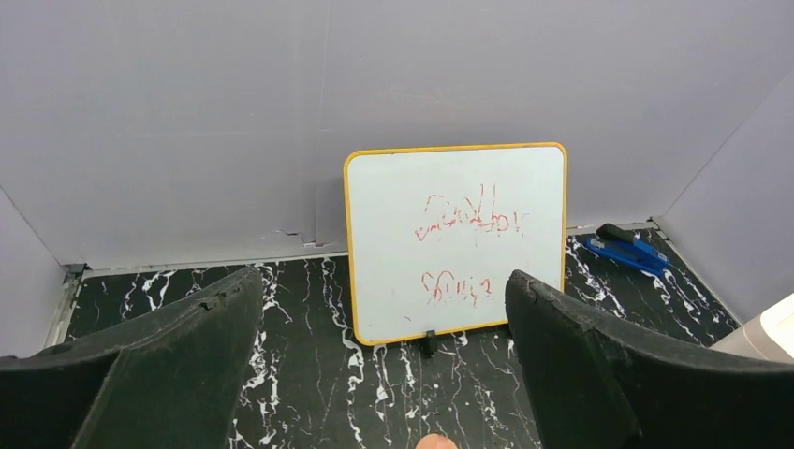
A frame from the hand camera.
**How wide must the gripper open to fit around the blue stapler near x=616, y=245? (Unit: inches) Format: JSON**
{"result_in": 2.3}

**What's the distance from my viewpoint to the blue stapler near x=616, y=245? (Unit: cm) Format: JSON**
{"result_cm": 79.5}

